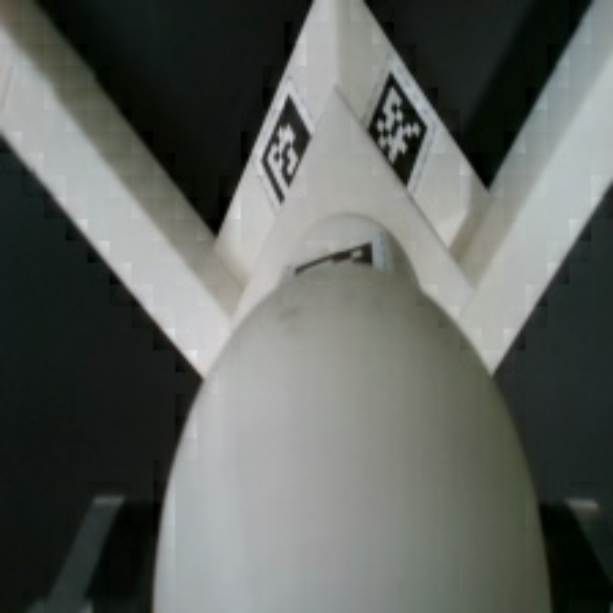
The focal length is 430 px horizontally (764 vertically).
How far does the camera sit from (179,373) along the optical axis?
22.1cm

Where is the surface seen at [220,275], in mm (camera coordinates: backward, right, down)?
(-194, -41, -7)

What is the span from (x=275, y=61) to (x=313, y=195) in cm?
6.4

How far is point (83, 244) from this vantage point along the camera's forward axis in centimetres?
20.9

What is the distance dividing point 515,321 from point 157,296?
146 mm

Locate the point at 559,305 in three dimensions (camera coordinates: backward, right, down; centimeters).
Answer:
(-20.3, 11.6, 0.1)

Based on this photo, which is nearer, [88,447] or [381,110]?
[381,110]

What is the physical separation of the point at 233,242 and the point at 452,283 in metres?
0.10

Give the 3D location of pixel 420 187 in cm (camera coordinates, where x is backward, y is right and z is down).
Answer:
(-18.2, 4.6, -2.7)

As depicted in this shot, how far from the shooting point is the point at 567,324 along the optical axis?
20.4cm

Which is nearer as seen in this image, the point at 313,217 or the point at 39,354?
the point at 313,217

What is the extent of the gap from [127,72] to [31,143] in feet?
0.14

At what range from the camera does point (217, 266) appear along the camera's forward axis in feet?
0.64

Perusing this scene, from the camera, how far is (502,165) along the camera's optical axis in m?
0.19

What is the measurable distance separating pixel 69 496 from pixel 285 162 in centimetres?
16.4

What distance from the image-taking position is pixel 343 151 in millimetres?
135

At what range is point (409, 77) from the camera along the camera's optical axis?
181 mm

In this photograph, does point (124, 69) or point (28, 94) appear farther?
point (124, 69)

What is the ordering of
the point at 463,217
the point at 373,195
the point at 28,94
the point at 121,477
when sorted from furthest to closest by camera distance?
the point at 121,477 → the point at 463,217 → the point at 28,94 → the point at 373,195

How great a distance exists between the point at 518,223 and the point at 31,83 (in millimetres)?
187

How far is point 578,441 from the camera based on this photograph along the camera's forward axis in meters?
0.22

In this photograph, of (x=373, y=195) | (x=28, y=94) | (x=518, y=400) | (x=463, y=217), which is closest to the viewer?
(x=373, y=195)

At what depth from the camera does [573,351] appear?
0.680 ft
